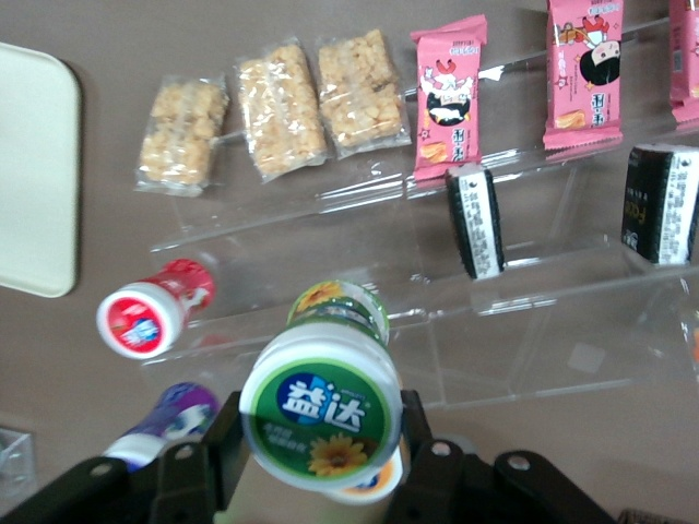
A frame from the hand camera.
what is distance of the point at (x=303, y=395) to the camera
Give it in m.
about 0.134 meters
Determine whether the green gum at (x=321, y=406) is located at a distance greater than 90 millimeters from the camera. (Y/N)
Y
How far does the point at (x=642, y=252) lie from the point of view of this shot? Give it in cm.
about 29.0 centimeters
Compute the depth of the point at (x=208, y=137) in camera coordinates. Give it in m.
about 0.396 meters
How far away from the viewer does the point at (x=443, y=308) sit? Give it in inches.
about 17.7 inches
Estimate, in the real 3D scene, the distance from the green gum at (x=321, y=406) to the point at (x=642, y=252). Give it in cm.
about 26.7 centimeters
